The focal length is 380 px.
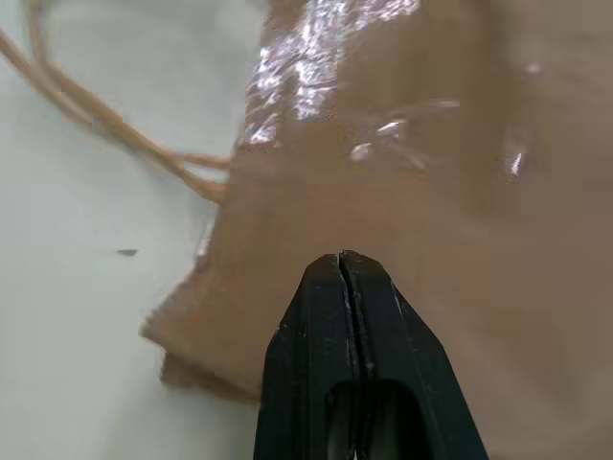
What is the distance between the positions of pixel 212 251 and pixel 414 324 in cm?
6.0

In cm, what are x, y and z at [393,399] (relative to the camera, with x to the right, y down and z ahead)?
(1.4, 2.6, 5.8)

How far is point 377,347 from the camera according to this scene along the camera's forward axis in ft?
0.202

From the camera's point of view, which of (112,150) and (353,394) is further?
(112,150)

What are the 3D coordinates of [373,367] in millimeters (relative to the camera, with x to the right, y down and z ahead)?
(11, 22, 59)

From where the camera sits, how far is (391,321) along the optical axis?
66 mm

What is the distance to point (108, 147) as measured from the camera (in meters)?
0.127

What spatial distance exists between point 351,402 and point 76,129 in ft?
0.409

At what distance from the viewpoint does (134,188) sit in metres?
0.122

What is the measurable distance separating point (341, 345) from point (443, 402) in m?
0.017

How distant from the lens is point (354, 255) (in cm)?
8.2

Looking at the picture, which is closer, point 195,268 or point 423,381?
point 423,381

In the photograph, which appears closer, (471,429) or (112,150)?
(471,429)

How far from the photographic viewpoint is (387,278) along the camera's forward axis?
0.075m

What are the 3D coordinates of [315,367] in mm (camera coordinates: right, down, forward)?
(2, 22, 59)

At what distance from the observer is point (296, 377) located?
0.197 feet

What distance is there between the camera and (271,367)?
62 mm

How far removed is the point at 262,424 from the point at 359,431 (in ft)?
0.058

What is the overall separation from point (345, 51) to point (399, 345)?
0.350ft

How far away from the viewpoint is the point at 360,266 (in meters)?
0.078
